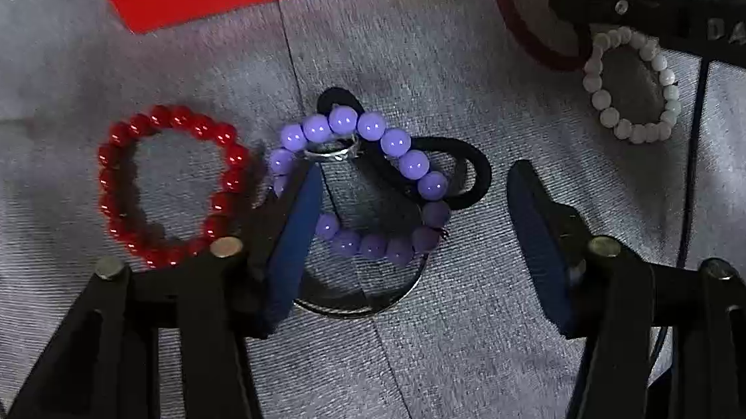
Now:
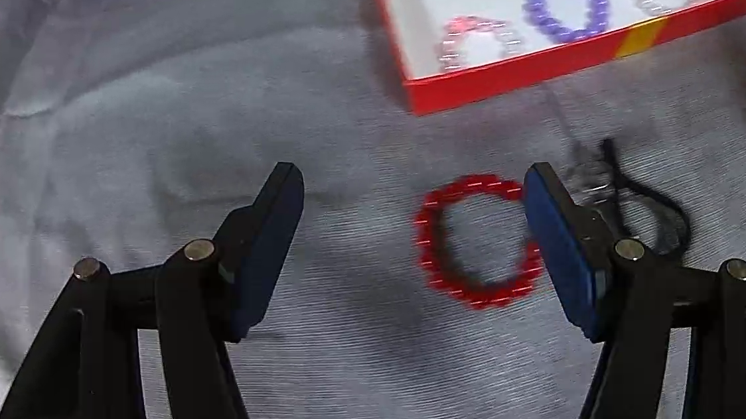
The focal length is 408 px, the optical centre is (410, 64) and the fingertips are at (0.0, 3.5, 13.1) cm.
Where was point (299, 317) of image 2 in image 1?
[5, 256]
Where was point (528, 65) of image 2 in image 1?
out of view
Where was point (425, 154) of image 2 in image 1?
[127, 78]
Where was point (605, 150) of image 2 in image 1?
[331, 89]
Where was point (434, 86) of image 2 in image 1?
out of view
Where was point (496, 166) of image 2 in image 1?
[198, 98]
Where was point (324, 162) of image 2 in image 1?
[37, 85]
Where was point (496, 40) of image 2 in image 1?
out of view
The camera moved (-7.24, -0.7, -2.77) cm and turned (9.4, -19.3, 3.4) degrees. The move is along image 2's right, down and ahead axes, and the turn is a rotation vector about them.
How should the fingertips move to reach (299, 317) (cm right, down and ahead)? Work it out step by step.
In image 1: (5, 256)
Lens distortion: too large to triangulate
Depth ≈ 14.8 cm
Right of the camera ≈ -4.8 cm
Down from the camera ≈ 11.0 cm
Offset = (right, down, depth) − fingertips = (-4.8, 11.0, 14.8) − (0.0, 3.5, 13.1) = (-4.8, 7.5, 1.7) cm
Between the fingers? no
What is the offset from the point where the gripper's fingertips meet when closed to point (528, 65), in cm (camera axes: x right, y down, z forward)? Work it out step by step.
In image 1: out of view, so can't triangulate
Depth ≈ 20.0 cm
Right of the camera ≈ 6.0 cm
Down from the camera ≈ 0.0 cm
Offset = (right, down, depth) − fingertips = (6.0, 0.0, 20.0) − (0.0, 3.5, 13.1) = (6.0, -3.5, 6.9) cm
Between the fingers? no
